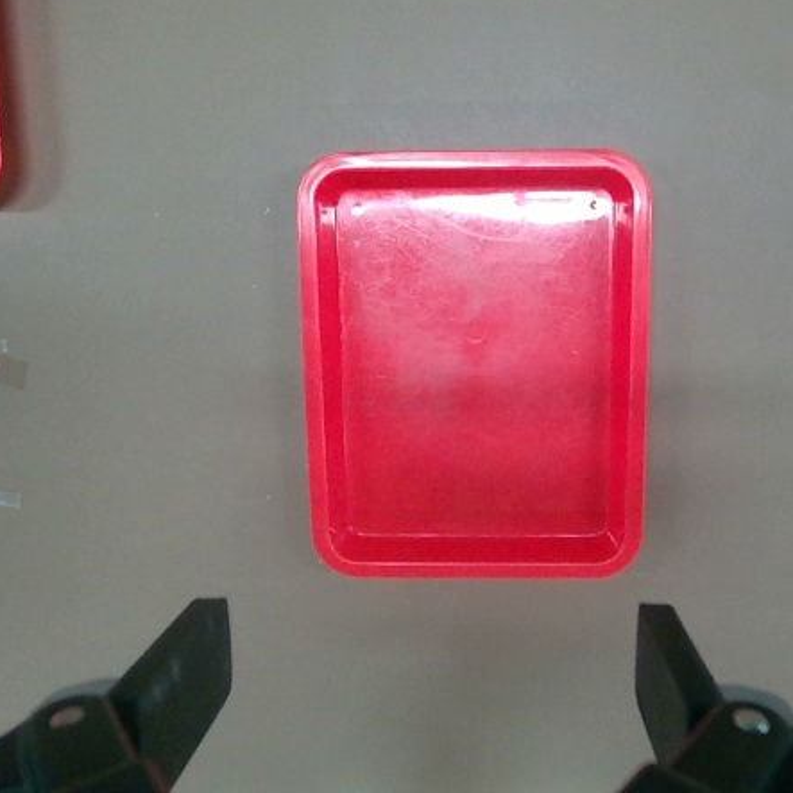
Measured along the approach axis, the fingertips are short of the red tray near (x=473, y=364) by 40.1cm.
To aim the arm at the red tray near (x=473, y=364), jog it 0.4cm right and 1.5cm up.
